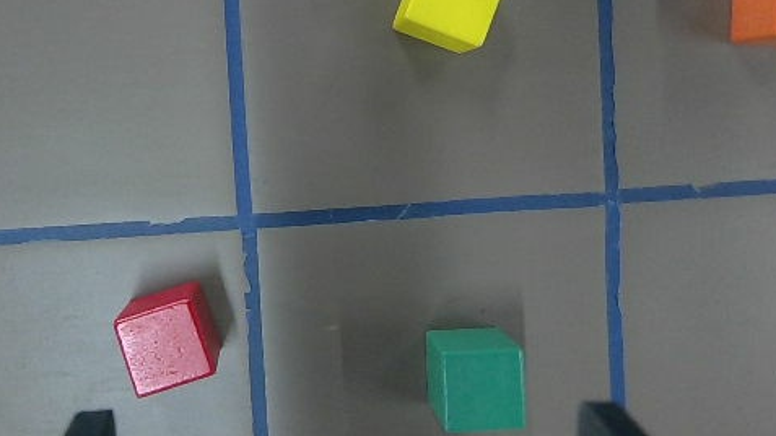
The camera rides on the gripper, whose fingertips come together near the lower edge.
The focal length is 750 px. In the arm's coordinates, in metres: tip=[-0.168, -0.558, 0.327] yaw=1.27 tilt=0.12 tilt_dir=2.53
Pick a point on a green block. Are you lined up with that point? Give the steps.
Green block: at (474, 378)
Where the gripper would land: (287, 243)
Offset right in the picture: about 0.109 m
Offset up in the picture: about -0.077 m
Picture right, in the arm's axes = (cos(yaw), sin(yaw)) = (cos(1.27), sin(1.27)) = (0.296, 0.955)
Picture up, in the arm's axes = (-sin(yaw), cos(yaw)) = (-0.955, 0.296)
Move = offset right * picture right + offset up * picture up = 0.109 * (0.296, 0.955) + (-0.077) * (-0.955, 0.296) = (0.106, 0.081) m
Target = tip + move = (-0.168, -0.558) + (0.106, 0.081) = (-0.062, -0.477) m
Distance to move = sqrt(0.106^2 + 0.081^2) = 0.133 m
Lined up (within 0.02 m)? 0.133 >= 0.02, so no
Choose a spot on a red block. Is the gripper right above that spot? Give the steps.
Red block: at (166, 339)
Where the gripper would land: (287, 243)
Offset right in the picture: about -0.073 m
Offset up in the picture: about -0.049 m
Picture right, in the arm's axes = (cos(yaw), sin(yaw)) = (cos(1.27), sin(1.27)) = (0.296, 0.955)
Picture up, in the arm's axes = (-sin(yaw), cos(yaw)) = (-0.955, 0.296)
Move = offset right * picture right + offset up * picture up = -0.073 * (0.296, 0.955) + (-0.049) * (-0.955, 0.296) = (0.025, -0.084) m
Target = tip + move = (-0.168, -0.558) + (0.025, -0.084) = (-0.143, -0.642) m
Distance to move = sqrt(0.025^2 + (-0.084)^2) = 0.088 m
Lined up (within 0.02 m)? 0.088 >= 0.02, so no
